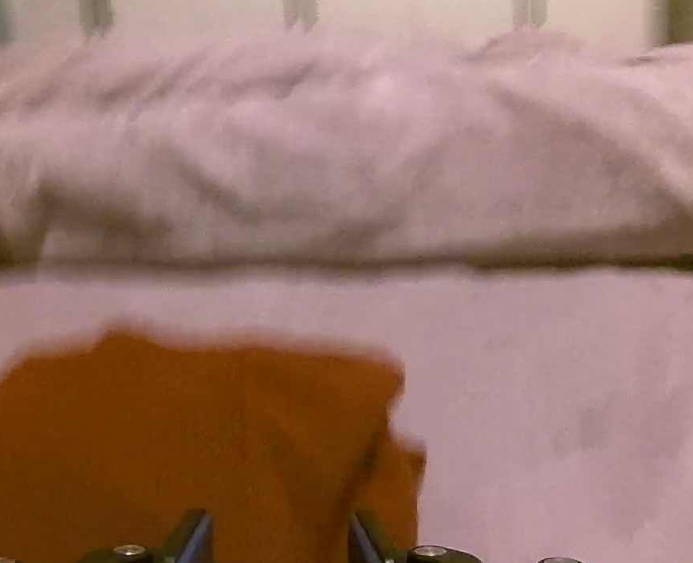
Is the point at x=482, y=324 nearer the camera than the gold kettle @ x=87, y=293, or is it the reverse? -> I can't answer that: there isn't a gold kettle in the photo.
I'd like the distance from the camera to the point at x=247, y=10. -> Around 2000 mm.
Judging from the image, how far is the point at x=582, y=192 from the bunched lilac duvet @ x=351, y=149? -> I get 183 mm.
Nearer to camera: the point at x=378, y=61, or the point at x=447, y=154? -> The point at x=447, y=154, it seems.
